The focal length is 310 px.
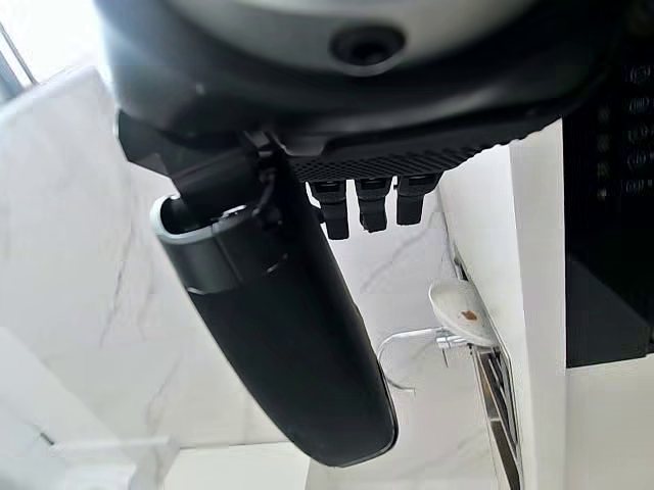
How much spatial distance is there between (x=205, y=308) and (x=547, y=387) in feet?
1.420

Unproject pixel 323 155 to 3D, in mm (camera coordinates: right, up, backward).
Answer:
(-1, 20, -62)

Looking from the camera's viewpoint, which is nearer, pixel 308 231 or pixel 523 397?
pixel 308 231

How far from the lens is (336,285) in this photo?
0.070 m

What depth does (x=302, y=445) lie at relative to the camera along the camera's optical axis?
8.3 centimetres

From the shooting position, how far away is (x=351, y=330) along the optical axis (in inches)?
2.84

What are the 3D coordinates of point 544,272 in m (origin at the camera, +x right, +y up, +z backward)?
(0.205, -0.016, -0.290)

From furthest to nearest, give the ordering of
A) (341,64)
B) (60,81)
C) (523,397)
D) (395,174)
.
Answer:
(60,81)
(523,397)
(395,174)
(341,64)

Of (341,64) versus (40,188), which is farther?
(40,188)

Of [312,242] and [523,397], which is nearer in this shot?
[312,242]

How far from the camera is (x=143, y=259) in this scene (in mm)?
990

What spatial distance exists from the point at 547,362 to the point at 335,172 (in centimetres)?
37.7

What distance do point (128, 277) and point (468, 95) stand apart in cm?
119.6

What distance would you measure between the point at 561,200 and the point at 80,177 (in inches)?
44.99

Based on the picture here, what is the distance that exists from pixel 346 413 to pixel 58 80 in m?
1.136

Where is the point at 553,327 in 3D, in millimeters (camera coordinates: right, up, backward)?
(235, -75, -319)

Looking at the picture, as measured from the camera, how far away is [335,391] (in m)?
0.074

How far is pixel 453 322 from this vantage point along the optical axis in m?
0.564

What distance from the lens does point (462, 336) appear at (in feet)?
1.791

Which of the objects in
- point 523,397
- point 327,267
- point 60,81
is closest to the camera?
point 327,267

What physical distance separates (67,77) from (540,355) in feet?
3.858

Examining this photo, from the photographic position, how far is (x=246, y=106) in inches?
1.90

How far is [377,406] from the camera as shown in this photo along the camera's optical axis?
0.083 metres
